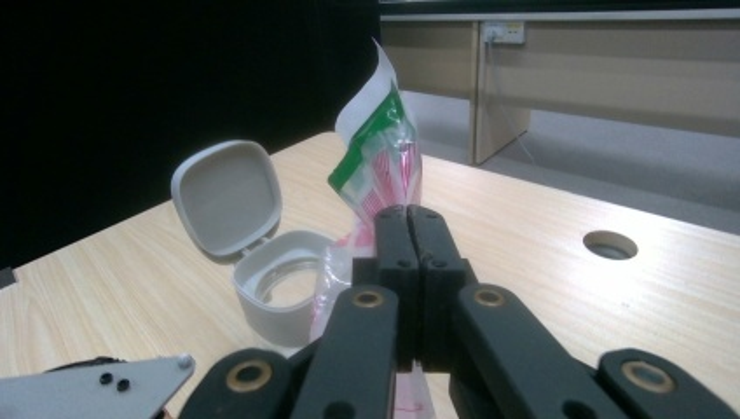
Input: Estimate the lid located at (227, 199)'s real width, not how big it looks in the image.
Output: 7.6cm
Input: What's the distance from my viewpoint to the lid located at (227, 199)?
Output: 27.0cm
